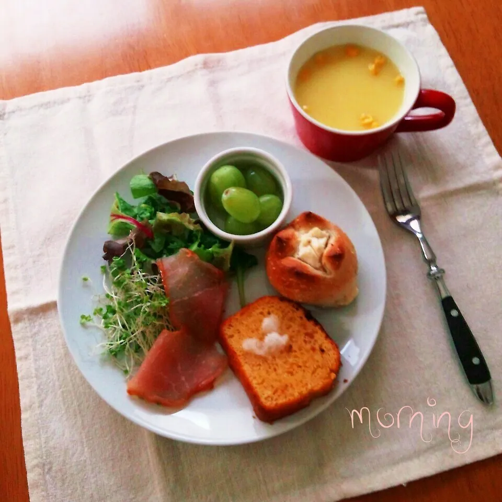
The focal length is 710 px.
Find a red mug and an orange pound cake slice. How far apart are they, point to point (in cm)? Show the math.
Red mug: pixel (380, 134), depth ~ 51.0 cm
Orange pound cake slice: pixel (279, 355), depth ~ 48.8 cm
Offset in the image plane ~ 17.1 cm
Depth offset = 51.0 - 48.8 = 2.2 cm
Straight-line distance = sqrt(offset in the image plane**2 + depth offset**2) = sqrt(17.1**2 + 2.2**2) = 17.2 cm
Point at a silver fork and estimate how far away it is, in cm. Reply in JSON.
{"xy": [454, 317], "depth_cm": 51.3}
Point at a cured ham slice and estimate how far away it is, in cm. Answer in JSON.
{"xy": [176, 369], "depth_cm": 48.9}
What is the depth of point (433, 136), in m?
0.576
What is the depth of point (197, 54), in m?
0.614
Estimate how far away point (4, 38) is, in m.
0.627
